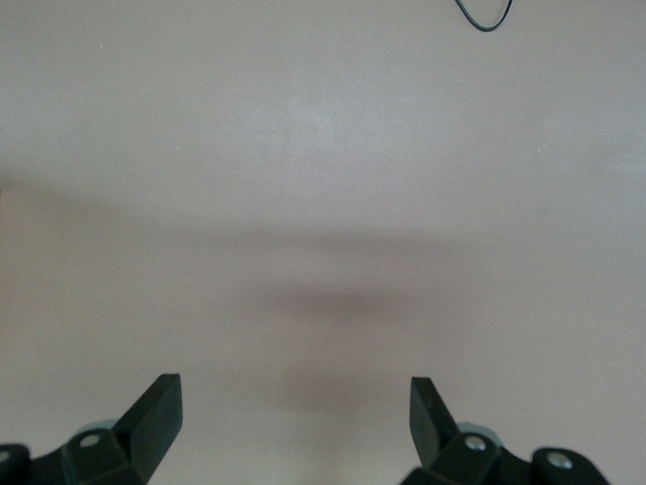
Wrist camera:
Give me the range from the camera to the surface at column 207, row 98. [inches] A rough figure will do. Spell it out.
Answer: twenty-one inches
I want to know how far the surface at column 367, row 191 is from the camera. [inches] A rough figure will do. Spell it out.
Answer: twenty-two inches
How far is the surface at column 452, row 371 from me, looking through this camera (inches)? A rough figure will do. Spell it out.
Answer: twenty-four inches
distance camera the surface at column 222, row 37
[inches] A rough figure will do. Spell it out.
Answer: twenty-one inches
